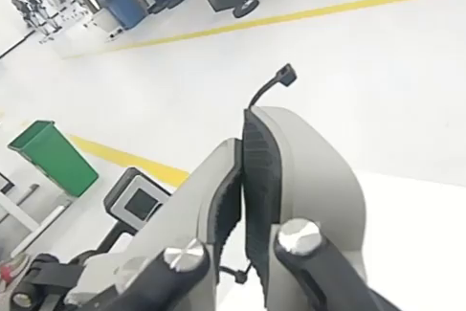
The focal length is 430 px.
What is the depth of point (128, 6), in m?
5.466
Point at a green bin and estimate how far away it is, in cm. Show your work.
Location: (39, 144)
Opposite edges: (26, 129), (83, 192)
Apparent size = √((83 − 26)² + (192 − 129)²) = 85 px
True size ≈ 49.3 cm
Depth = focal length × true size / apparent size = 430 × 49.3 / 85 = 249.4 cm
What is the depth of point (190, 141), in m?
2.407
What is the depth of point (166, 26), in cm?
468.6
